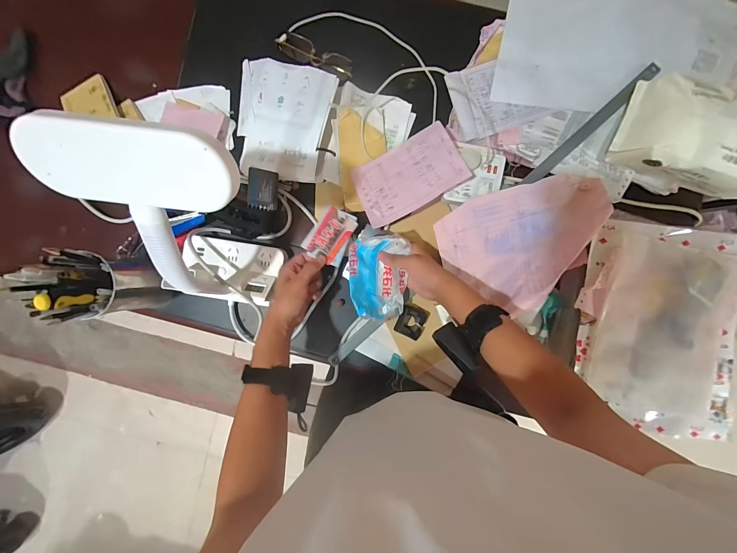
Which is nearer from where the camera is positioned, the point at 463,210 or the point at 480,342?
the point at 480,342

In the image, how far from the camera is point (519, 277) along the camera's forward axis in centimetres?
50.5

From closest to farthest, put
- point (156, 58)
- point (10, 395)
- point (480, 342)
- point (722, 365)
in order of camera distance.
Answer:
1. point (480, 342)
2. point (722, 365)
3. point (156, 58)
4. point (10, 395)

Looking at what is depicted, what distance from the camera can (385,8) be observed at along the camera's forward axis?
1.805 feet

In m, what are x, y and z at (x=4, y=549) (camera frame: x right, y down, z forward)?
(-1.299, 0.975, 1.118)

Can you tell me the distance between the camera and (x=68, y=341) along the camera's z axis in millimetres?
1205

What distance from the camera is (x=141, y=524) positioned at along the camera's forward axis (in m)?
1.300

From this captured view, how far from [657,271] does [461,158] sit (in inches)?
13.11

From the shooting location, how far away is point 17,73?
0.559m

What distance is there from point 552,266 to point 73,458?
5.940 feet

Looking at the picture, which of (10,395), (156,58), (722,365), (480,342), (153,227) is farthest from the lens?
(10,395)

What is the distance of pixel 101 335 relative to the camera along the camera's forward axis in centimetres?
123.3

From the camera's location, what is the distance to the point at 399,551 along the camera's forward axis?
0.182 m

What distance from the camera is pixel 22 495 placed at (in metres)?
1.210

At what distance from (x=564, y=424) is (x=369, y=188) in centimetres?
41.6

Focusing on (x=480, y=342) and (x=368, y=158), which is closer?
(x=480, y=342)

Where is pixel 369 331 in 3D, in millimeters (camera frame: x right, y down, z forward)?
(1, 96, 544)

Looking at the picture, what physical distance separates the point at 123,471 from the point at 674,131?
1.964m

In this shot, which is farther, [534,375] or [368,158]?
[368,158]

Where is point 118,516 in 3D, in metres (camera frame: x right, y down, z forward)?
(-1.043, 1.000, 1.305)

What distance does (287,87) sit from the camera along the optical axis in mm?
519

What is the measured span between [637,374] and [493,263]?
268 millimetres

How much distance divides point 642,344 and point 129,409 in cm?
164.8
